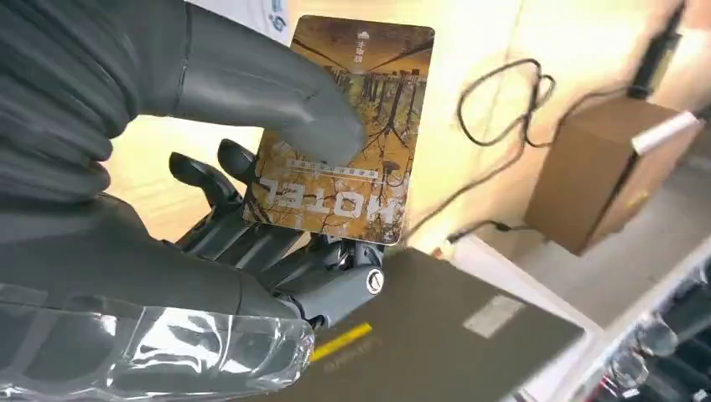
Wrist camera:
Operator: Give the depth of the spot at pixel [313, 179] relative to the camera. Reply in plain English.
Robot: 0.127m from the camera.
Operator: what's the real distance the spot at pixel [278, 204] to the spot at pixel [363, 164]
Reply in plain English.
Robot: I get 0.033m.
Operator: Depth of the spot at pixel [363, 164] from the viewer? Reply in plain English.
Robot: Roughly 0.125m from the viewpoint.
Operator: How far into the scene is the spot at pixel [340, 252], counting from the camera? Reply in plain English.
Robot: 0.127m from the camera.
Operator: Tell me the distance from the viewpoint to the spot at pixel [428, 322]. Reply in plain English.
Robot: Approximately 0.408m.
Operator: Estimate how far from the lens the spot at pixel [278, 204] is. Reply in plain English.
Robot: About 0.128m.
